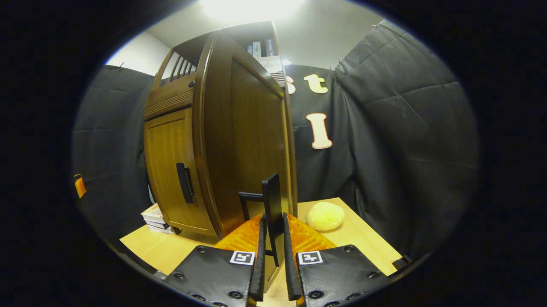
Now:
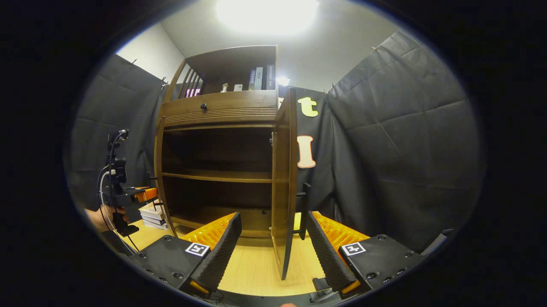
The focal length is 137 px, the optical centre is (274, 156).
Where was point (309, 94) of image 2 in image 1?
[315, 71]
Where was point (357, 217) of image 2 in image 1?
[382, 202]
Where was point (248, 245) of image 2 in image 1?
hidden
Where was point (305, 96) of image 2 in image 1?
[311, 73]
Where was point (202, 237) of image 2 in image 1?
on the gripper
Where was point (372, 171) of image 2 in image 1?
[396, 147]
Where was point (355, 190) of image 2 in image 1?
[378, 172]
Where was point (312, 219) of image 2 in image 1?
on the gripper
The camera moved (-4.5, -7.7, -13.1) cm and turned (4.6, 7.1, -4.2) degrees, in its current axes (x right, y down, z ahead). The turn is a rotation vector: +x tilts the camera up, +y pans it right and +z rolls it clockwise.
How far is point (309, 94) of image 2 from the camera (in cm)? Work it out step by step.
In image 1: (315, 71)
Lens distortion: too large to triangulate
Depth by eye ≈ 136.6 cm
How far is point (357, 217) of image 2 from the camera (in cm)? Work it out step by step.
In image 1: (382, 202)
Lens distortion: too large to triangulate
Depth by eye ≈ 83.1 cm
